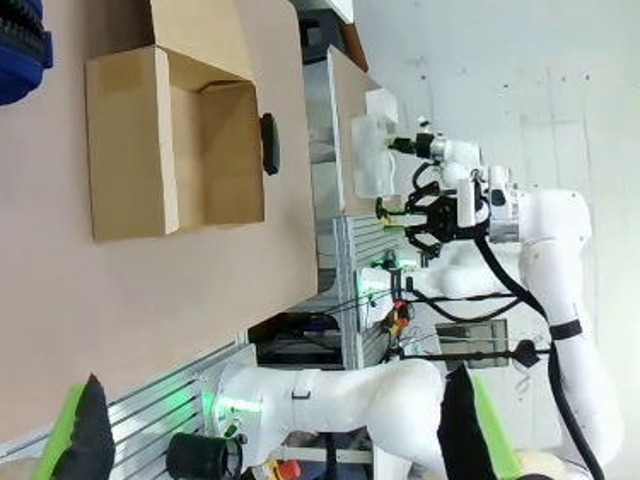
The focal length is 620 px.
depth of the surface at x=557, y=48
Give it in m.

3.25 m from the camera.

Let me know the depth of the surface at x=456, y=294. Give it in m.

The surface at x=456, y=294 sits about 2.08 m away.

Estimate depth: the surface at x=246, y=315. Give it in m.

Approximately 0.91 m.

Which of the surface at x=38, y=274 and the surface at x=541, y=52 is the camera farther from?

The surface at x=541, y=52 is further away.

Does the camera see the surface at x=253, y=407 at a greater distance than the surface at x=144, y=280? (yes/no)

Yes.

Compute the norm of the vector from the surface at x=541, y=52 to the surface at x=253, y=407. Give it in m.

About 2.95 m, straight-line.

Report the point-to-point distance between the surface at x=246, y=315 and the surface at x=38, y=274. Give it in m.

~0.44 m

